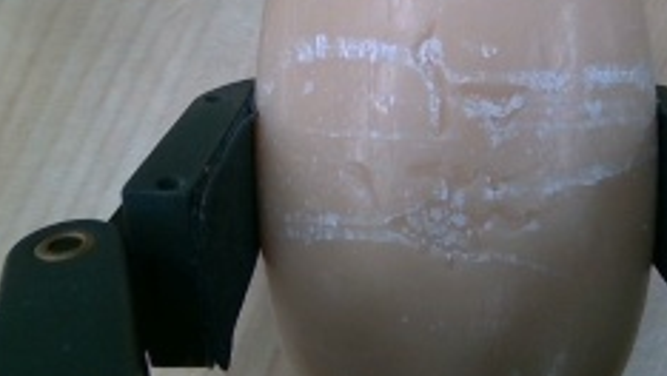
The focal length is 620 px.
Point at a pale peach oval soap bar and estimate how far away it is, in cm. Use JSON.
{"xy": [457, 146], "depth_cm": 7.6}
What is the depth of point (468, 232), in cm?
7.6
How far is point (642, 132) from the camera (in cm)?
8.3
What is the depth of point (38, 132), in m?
0.125
